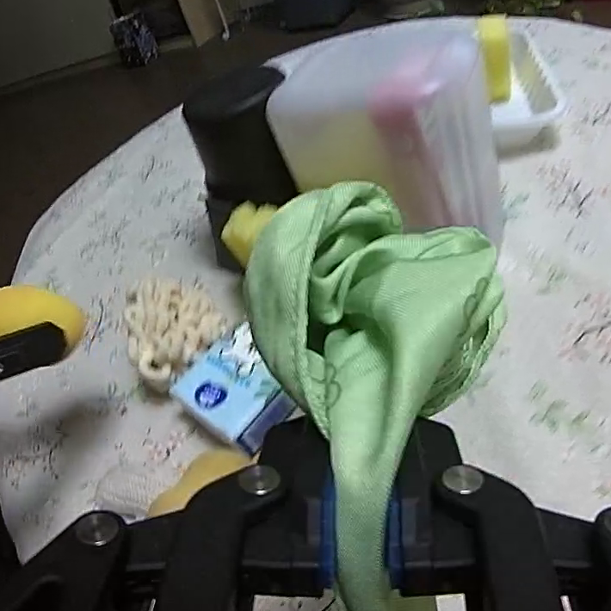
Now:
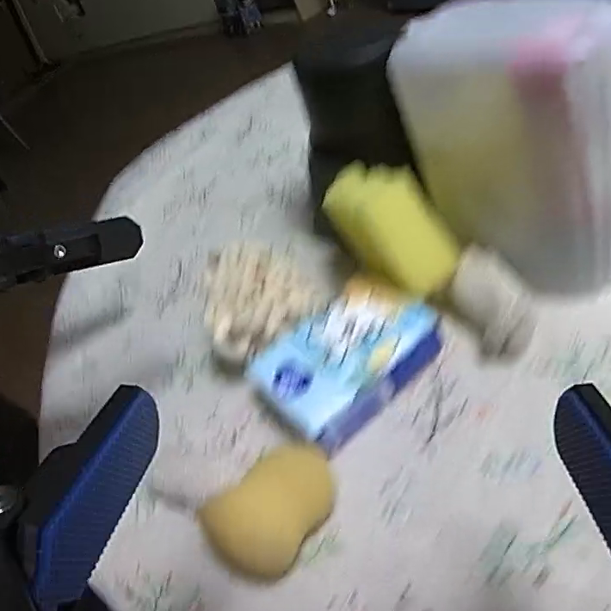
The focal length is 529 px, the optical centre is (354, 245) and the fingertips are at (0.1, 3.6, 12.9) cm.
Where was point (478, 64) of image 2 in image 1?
[343, 105]
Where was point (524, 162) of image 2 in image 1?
[391, 189]
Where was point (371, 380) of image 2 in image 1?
[277, 387]
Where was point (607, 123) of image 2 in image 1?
[459, 148]
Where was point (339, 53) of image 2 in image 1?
[223, 102]
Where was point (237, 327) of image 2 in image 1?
[159, 356]
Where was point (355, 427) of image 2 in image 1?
[268, 428]
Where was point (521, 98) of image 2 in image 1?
[381, 134]
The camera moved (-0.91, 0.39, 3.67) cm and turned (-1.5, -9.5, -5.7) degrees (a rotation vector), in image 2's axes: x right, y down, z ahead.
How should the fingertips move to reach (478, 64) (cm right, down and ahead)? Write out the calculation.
Same point in image 1: (343, 105)
Lens distortion: too large to triangulate
Depth ≈ 19.7 cm
Right of the camera ≈ 4.9 cm
Down from the camera ≈ -7.2 cm
Offset = (right, down, depth) - fingertips = (4.9, -7.2, 19.7) - (0.1, 3.6, 12.9) = (4.8, -10.8, 6.8) cm
Between the fingers? no
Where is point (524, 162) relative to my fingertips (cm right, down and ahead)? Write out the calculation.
Same point in image 1: (391, 189)
Lens distortion: too large to triangulate
Depth ≈ 20.9 cm
Right of the camera ≈ 7.0 cm
Down from the camera ≈ -3.4 cm
Offset = (right, down, depth) - fingertips = (7.0, -3.4, 20.9) - (0.1, 3.6, 12.9) = (6.9, -7.0, 8.0) cm
Between the fingers? no
